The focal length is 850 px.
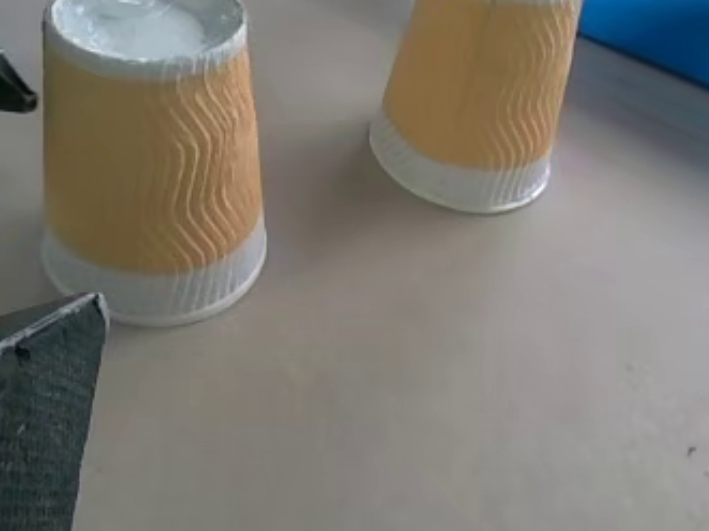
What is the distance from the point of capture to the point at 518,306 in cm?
28.0

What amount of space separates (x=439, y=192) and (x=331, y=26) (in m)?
0.121

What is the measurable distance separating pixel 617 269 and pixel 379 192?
0.291 ft

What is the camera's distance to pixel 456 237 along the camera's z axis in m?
0.301

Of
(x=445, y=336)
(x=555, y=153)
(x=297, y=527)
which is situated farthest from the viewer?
(x=555, y=153)

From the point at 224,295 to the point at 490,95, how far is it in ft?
0.378

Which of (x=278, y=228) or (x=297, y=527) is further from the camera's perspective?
(x=278, y=228)

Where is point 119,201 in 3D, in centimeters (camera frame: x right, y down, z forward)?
(-6.7, -1.8, 23.8)

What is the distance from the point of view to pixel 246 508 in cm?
21.7

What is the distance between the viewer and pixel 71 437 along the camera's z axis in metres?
0.093

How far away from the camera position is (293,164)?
12.54 inches

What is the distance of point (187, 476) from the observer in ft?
0.726

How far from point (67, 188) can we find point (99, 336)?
154 mm

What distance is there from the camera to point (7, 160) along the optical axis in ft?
0.977

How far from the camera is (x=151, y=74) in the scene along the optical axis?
21.4cm

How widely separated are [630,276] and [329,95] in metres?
0.141

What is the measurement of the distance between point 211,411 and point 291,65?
0.181m

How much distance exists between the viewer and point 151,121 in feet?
0.731

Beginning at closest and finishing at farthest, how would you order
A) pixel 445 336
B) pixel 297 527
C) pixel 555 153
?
pixel 297 527, pixel 445 336, pixel 555 153

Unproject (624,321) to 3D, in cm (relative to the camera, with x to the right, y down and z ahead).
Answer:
(8.8, 1.8, 28.0)

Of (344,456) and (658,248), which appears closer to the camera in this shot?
(344,456)

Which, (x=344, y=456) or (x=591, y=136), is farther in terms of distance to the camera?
(x=591, y=136)

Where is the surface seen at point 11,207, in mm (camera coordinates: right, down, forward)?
(-116, -20, 283)
